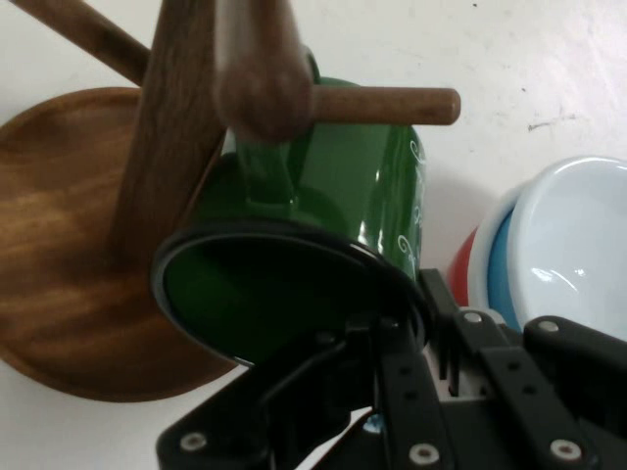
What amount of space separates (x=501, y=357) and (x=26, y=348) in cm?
18.7

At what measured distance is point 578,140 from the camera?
0.43m

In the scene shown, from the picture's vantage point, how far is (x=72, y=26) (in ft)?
0.46

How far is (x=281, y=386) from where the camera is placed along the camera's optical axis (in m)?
0.13

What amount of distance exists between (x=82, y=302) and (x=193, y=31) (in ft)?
0.52

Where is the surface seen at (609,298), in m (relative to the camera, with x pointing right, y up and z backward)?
(0.161, -0.035, -0.325)

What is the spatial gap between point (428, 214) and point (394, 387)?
248 millimetres

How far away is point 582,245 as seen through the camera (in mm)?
316

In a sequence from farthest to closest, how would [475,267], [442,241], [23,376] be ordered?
1. [442,241]
2. [475,267]
3. [23,376]

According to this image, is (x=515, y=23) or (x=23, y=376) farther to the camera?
(x=515, y=23)

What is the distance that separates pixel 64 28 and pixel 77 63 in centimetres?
16.3

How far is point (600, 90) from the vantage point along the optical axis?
464 millimetres

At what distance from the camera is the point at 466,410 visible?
0.373ft

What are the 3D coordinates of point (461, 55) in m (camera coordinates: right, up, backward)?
(0.102, 0.123, -0.410)

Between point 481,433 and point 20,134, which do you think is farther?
point 20,134

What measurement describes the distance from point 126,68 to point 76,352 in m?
0.14

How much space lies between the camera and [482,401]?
0.382 ft

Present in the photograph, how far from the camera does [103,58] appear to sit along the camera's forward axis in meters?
0.15

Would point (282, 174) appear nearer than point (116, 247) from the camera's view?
Yes

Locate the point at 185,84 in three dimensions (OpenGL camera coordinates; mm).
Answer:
(-30, 35, -139)

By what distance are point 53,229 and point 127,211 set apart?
0.190 ft

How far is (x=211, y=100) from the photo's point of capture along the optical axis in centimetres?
14.3

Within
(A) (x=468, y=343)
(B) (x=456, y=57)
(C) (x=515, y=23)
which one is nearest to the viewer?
(A) (x=468, y=343)
